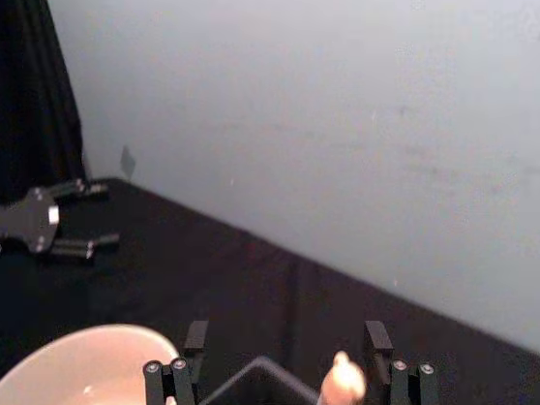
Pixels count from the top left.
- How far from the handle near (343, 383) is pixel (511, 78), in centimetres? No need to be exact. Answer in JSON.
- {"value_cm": 30}
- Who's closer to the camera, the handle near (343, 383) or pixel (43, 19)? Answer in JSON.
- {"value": "handle near (343, 383)"}
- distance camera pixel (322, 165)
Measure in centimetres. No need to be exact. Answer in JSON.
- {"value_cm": 49}
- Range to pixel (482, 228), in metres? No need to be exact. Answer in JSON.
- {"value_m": 0.38}
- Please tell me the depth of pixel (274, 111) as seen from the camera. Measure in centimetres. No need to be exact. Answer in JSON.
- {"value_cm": 51}
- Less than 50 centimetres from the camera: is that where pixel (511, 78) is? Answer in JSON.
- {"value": true}
